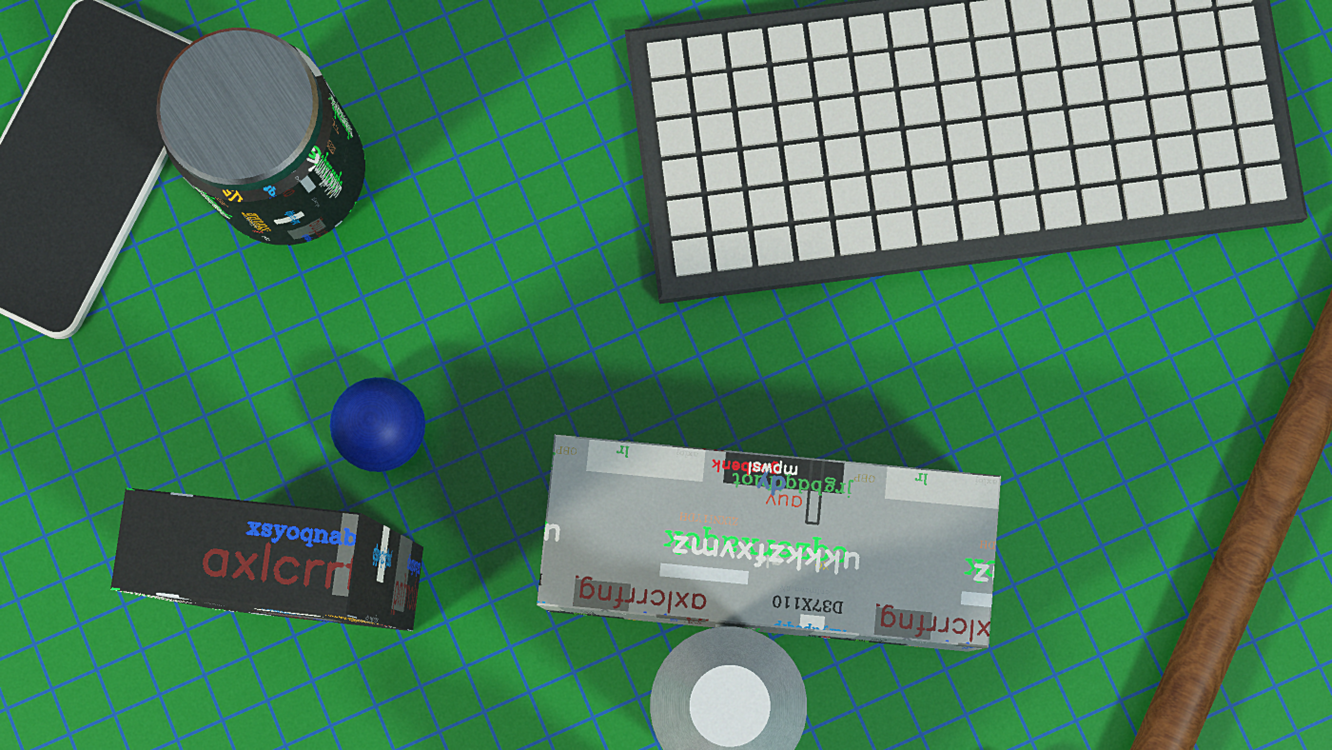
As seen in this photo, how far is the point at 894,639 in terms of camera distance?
90.6 centimetres

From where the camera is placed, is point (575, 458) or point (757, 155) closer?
point (575, 458)

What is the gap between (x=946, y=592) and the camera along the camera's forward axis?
0.90 meters

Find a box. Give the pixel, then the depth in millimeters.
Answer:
(770,543), 908 millimeters

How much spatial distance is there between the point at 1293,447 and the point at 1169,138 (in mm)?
153

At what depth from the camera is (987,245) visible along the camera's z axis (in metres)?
0.99

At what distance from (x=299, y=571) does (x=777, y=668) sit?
0.19m

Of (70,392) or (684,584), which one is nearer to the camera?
(684,584)

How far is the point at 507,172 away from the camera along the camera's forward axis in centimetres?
101.1

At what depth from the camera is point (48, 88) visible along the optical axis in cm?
101.3

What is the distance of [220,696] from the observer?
977 mm

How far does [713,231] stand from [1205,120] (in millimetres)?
233

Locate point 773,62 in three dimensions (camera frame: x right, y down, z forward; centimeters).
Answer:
(5.0, -14.6, 100.1)

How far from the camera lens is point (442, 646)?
0.98m

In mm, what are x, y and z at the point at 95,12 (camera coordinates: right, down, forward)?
(-270, -172, 1018)

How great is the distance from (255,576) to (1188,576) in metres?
0.43

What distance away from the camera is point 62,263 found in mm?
1000
